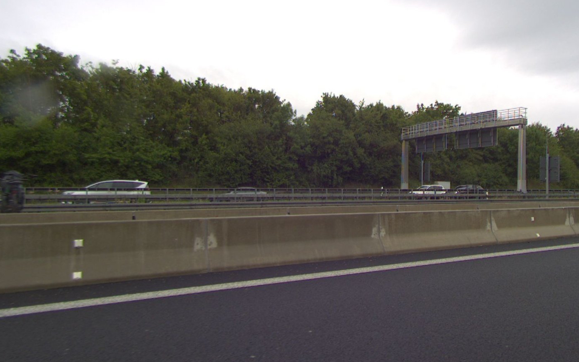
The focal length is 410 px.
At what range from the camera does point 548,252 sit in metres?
8.03

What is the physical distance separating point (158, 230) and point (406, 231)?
4.97 meters

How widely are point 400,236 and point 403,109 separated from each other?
56.7 meters

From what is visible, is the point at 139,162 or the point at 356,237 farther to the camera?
the point at 139,162

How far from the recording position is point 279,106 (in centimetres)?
4843

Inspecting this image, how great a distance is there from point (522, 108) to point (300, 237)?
3748cm

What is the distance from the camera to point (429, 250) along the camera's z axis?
842cm

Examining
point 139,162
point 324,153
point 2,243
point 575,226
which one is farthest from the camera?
point 324,153

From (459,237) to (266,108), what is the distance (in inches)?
1763

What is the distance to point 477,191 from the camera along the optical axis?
3217 centimetres

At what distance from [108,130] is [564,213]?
3777cm

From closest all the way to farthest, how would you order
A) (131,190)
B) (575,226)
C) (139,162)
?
(575,226) < (131,190) < (139,162)

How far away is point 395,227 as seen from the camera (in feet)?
27.7

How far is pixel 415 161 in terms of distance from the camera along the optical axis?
193ft

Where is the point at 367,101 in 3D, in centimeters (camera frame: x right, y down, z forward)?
(1194, -1161, 6201)

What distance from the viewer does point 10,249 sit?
557 centimetres

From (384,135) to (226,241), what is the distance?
2029 inches

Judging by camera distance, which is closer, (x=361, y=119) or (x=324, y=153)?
(x=324, y=153)

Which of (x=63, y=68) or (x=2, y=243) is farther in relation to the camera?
(x=63, y=68)

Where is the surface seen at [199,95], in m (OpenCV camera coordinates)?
(-9.95, -9.18, 46.65)

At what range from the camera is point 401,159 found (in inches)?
2011

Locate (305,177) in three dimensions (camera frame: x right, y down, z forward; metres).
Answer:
(1.98, -0.43, 49.56)

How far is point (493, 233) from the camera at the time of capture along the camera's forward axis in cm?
972
